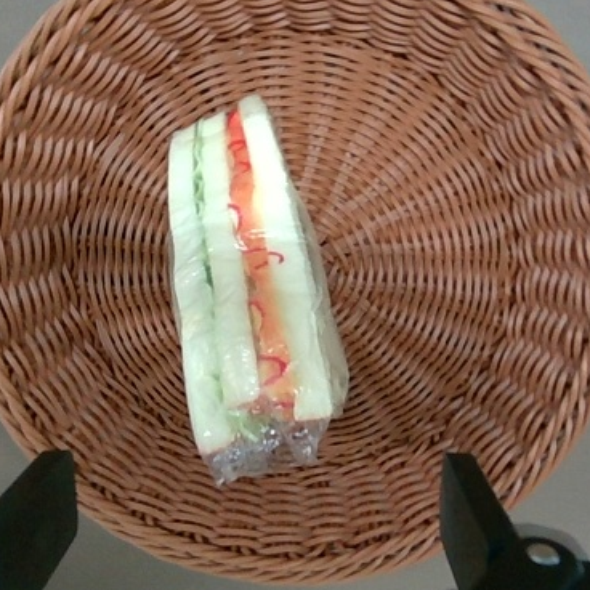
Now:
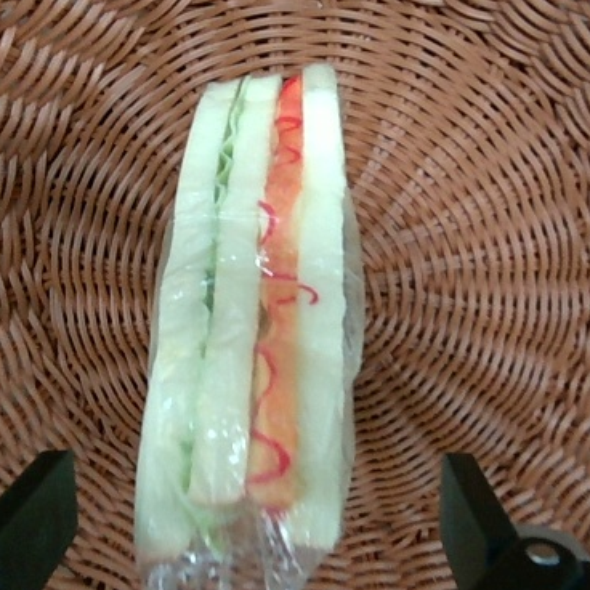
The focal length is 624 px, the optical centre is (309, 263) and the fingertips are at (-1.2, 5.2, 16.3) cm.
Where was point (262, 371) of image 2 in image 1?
[256, 315]
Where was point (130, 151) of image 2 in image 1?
[129, 199]
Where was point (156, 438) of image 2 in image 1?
[194, 375]
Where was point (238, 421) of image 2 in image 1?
[244, 344]
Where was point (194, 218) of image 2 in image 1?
[185, 229]
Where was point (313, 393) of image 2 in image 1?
[293, 319]
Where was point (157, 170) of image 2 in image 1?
[153, 207]
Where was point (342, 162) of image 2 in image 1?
[282, 162]
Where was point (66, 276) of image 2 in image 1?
[105, 307]
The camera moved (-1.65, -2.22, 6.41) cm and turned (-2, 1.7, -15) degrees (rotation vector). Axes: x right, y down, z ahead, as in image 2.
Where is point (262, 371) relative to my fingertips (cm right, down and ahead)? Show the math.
In image 1: (256, 315)
Lens distortion: small
With the camera's turn undone = (256, 315) rotated by (2, -1.7, 15) degrees = (229, 276)
Disparity in y = 276 − 371 = -95 px
Pixels from centre = 276 − 263 = 13 px
Depth = (focal length × move down − pixels from centre × move ahead) / disparity = (624 × (-2.22) − 13 × 6.41) / (-95) = (-1385.28 − 83.33) / (-95) = -1468.61 / (-95) = 15.5 cm
Right of the camera = (x − centre x) × depth / focal length = (262 − 309) × 15.5 / 624 = -1.2 cm
Down from the camera = (y − centre y) × depth / focal length = (371 − 263) × 15.5 / 624 = 2.7 cm
Offset = (right, down, depth) − fingertips = (-1.2, 2.7, 15.5) − (-1.2, 5.2, 16.3) = (0.0, -2.5, -0.8) cm
Between the fingers? no
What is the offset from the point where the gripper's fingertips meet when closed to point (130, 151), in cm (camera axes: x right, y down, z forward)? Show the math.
In image 1: (129, 199)
Lens distortion: small
With the camera's turn undone = (129, 199) rotated by (2, -1.7, 15) degrees = (134, 129)
Disparity in y = 129 − 151 = -22 px
Pixels from centre = 129 − 263 = -134 px
Depth = (focal length × move down − pixels from centre × move ahead) / disparity = (624 × (-2.22) − (-134) × 6.41) / (-22) = (-1385.28 − (-858.94)) / (-22) = -526.34 / (-22) = 23.9 cm
Right of the camera = (x − centre x) × depth / focal length = (130 − 309) × 23.9 / 624 = -6.9 cm
Down from the camera = (y − centre y) × depth / focal length = (151 − 263) × 23.9 / 624 = -4.3 cm
Offset = (right, down, depth) − fingertips = (-6.9, -4.3, 23.9) − (-1.2, 5.2, 16.3) = (-5.7, -9.5, 7.6) cm
Between the fingers? no
